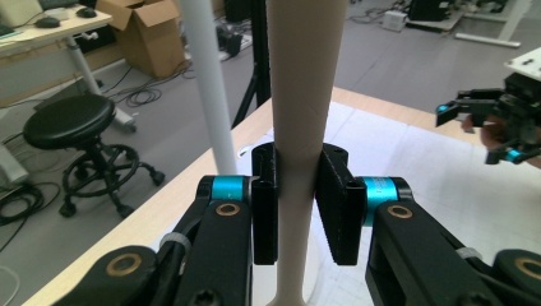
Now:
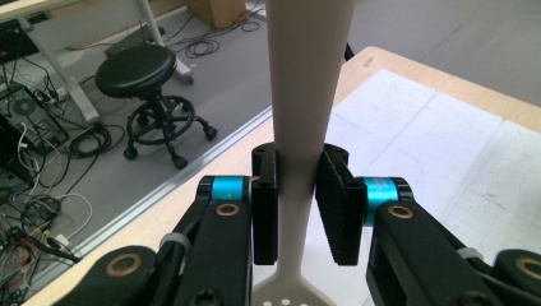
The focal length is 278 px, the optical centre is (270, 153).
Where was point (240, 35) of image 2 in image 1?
[181, 82]
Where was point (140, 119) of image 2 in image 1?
[79, 172]
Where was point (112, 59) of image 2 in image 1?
[43, 111]
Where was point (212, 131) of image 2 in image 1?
[159, 176]
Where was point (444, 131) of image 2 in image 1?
[364, 139]
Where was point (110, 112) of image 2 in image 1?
[42, 170]
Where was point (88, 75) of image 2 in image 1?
[14, 134]
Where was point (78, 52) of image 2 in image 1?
[1, 111]
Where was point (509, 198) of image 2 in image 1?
[420, 185]
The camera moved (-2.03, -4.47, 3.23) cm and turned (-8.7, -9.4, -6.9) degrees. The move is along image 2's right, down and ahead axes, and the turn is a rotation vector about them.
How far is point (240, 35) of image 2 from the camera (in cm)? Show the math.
Same point in image 1: (181, 82)
Lens distortion: small
Without the rotation = (181, 82) rotated by (8.7, 9.4, 6.9) degrees = (238, 31)
Shift in y = 31 - 35 = -4 px, too small to triangulate
Depth by eye ≈ 204.5 cm
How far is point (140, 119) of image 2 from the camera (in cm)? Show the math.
Same point in image 1: (79, 172)
Lens distortion: small
Without the rotation = (79, 172) rotated by (8.7, 9.4, 6.9) degrees = (140, 111)
Shift in y = 111 - 119 = -8 px, too small to triangulate
Depth by eye ≈ 139.3 cm
